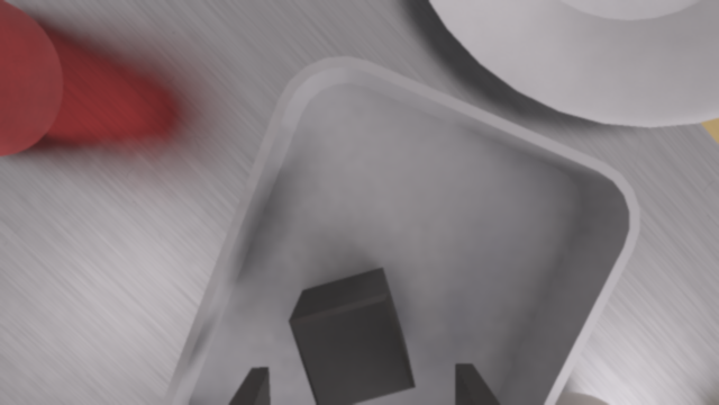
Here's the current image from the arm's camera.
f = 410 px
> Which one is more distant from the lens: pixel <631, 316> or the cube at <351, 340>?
That's pixel <631, 316>.
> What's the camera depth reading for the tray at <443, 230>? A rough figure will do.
I'd estimate 150 mm.
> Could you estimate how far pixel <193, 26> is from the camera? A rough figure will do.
About 145 mm.
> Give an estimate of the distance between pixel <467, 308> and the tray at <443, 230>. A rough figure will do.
Roughly 32 mm in a straight line.
